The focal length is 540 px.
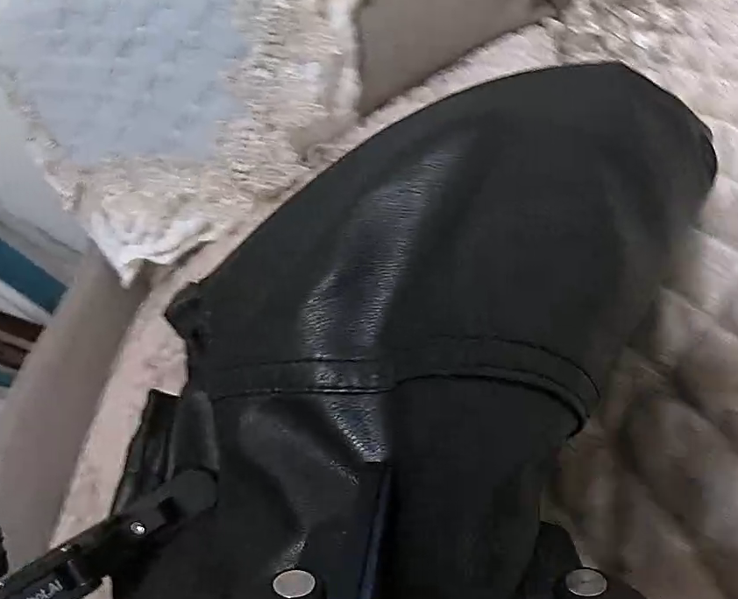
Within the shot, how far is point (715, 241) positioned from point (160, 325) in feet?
1.999

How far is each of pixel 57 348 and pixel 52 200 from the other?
0.854 m

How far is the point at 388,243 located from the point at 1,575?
0.180 metres

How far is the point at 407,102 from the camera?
488 mm

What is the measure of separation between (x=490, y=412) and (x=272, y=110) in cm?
45.8

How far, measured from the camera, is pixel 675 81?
24.4 centimetres

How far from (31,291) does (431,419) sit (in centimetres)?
156.8

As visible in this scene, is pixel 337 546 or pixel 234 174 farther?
pixel 234 174

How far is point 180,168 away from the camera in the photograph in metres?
0.587

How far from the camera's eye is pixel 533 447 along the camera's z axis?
106 millimetres

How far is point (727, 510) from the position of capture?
122 millimetres

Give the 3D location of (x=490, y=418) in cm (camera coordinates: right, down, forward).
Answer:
(2.6, 2.5, 11.0)

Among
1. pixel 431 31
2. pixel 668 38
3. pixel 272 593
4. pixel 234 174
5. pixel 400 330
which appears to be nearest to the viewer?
pixel 272 593

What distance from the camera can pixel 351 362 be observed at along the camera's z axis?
0.126m

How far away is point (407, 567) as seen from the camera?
0.312 ft

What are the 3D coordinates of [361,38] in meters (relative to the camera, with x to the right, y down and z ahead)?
(-0.012, -0.232, 0.439)

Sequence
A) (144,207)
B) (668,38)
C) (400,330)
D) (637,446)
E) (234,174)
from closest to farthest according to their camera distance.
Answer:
(400,330), (637,446), (668,38), (234,174), (144,207)

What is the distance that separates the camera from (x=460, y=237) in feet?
0.414

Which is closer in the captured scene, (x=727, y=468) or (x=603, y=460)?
(x=727, y=468)

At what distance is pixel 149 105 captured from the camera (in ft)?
1.800

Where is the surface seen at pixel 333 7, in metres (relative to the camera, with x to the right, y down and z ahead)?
(-0.037, -0.252, 0.415)

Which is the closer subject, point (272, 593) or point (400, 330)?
point (272, 593)

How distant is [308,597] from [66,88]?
2.469 ft
